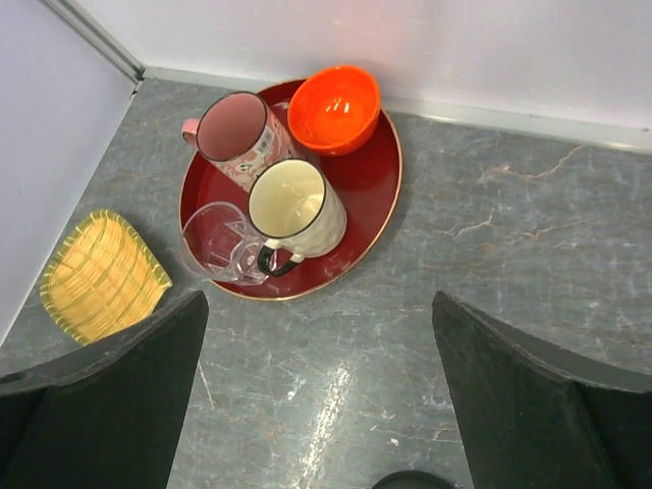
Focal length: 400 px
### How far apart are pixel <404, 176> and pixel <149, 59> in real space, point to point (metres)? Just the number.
0.535

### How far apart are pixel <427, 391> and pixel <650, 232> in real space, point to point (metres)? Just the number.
0.254

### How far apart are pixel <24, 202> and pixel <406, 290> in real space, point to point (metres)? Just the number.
0.639

